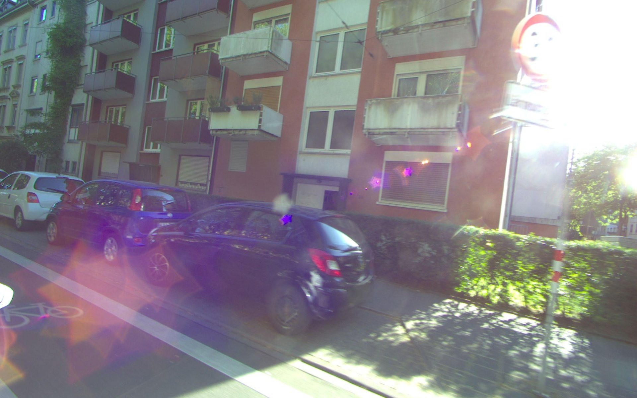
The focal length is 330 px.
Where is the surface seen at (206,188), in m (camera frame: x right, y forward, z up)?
(-5.29, 15.25, 0.88)

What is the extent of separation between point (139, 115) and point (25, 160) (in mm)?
15505

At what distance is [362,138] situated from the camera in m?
10.8

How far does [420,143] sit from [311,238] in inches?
271

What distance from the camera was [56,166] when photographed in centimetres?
2125

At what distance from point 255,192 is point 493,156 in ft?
27.7

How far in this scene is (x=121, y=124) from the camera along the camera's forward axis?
1846cm

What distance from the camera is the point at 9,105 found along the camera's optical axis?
92.9ft

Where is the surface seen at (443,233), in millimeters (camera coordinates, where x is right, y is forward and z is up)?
(2482, 6592, -495)

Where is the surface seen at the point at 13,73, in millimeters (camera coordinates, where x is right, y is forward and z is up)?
(-26569, 28378, 11211)

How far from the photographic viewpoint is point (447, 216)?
9.29 metres

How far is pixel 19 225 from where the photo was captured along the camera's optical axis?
830 cm

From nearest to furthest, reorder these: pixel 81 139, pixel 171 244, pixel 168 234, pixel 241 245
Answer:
pixel 241 245 < pixel 168 234 < pixel 171 244 < pixel 81 139

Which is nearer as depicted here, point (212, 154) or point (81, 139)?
point (212, 154)

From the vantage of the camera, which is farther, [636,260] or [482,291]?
[482,291]

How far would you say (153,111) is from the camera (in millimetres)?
18205

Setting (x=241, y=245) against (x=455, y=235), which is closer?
(x=241, y=245)

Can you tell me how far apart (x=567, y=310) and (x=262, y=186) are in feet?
33.4

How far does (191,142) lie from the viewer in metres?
14.3

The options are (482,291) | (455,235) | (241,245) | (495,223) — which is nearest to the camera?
(241,245)

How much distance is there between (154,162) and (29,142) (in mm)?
9709

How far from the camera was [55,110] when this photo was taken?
21668 mm

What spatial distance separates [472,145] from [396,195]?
8.26 feet
